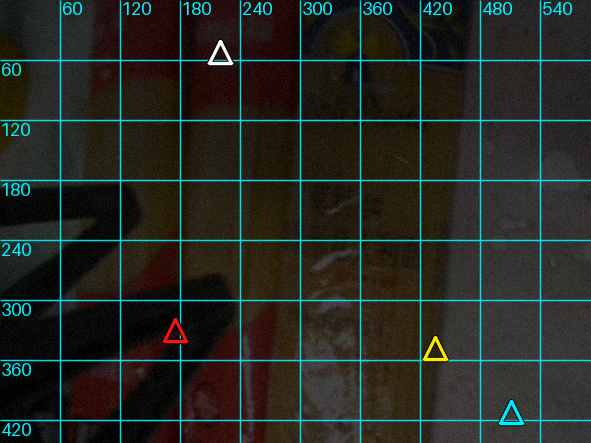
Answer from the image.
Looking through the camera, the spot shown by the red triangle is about 13 cm away.
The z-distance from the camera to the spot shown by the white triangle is 28 cm.
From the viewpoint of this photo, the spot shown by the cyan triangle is 22 cm away.
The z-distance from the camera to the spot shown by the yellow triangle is 23 cm.
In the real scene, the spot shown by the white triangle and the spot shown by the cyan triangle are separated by 22 cm, point to point.
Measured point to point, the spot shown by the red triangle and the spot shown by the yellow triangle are 14 cm apart.
